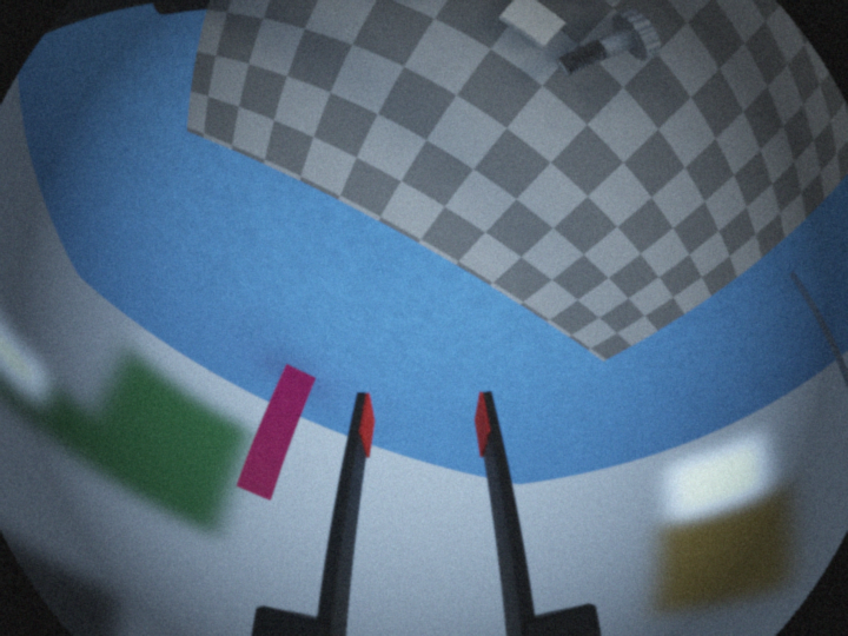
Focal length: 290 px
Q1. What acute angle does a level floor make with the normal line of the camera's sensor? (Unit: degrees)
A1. 39

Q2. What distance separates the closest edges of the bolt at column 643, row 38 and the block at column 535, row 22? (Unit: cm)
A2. 1.4

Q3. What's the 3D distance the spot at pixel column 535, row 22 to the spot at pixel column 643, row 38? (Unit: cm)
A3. 8.9

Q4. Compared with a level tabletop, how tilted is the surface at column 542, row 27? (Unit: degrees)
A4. 0

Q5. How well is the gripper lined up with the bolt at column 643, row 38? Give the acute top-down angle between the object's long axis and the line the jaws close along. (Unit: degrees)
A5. 41

